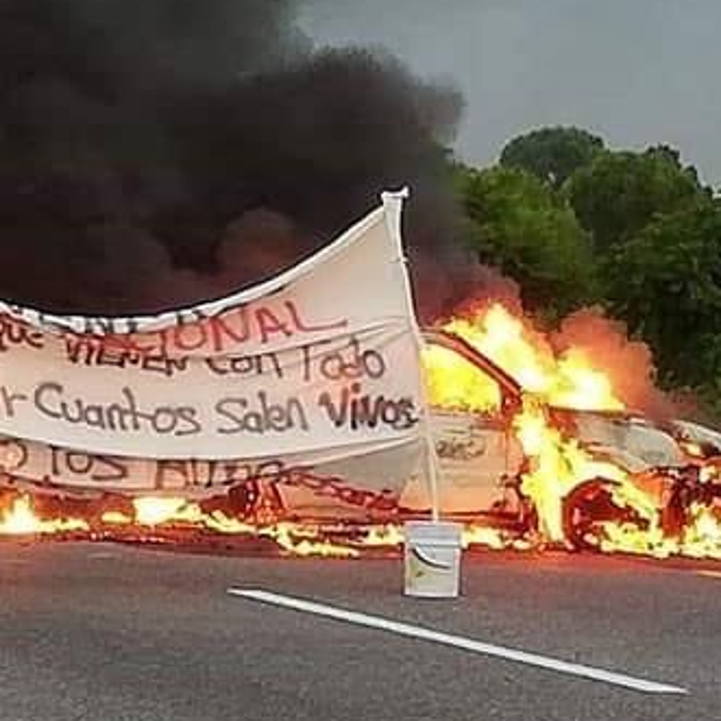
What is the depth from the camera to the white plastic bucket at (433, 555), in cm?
1230.5
